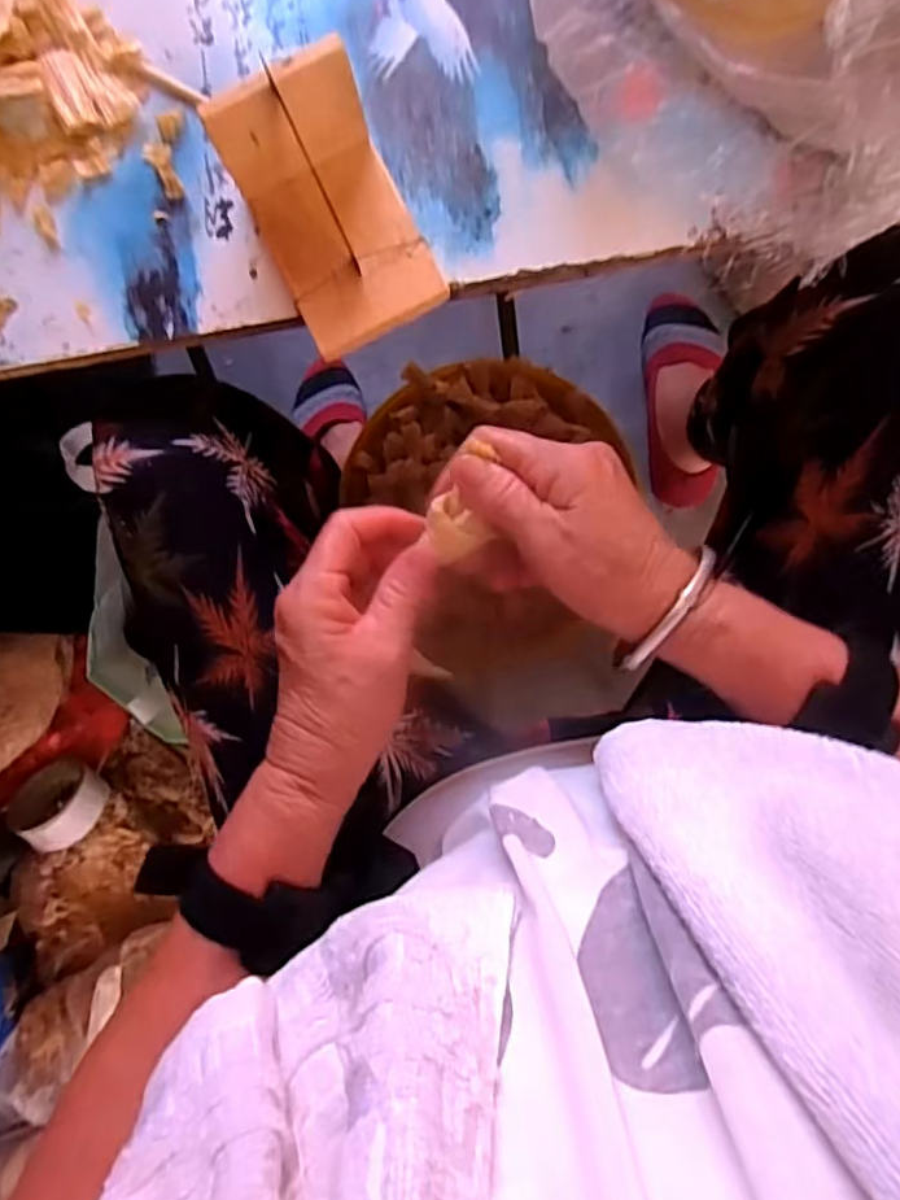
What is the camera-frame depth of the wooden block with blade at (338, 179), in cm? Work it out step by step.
Opposite edges: (261, 69), (390, 331)
Actual size across the line of sight ≈ 14.3 cm
Apparent size = sqrt((390 - 261)^2 + (331 - 69)^2) = 292 px
Focal length ≈ 730 px
Distance from the camera = focal length * actual size / apparent size = 730 * 14.3 / 292 = 35.8 cm
